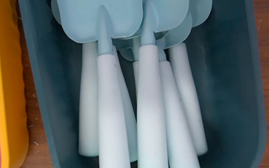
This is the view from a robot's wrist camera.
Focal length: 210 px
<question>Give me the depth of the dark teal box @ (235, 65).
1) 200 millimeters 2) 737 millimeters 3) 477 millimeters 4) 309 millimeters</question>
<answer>1</answer>
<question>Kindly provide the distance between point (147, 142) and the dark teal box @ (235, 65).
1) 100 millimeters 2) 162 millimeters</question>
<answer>1</answer>
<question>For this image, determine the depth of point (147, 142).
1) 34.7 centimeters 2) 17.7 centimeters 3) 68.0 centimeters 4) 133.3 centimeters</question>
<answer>2</answer>
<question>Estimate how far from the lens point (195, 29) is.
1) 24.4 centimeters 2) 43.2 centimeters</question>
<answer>1</answer>
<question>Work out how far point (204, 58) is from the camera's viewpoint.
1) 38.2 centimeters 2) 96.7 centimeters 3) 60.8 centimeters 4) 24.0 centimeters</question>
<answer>4</answer>
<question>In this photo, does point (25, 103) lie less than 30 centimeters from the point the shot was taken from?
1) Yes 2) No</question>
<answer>1</answer>
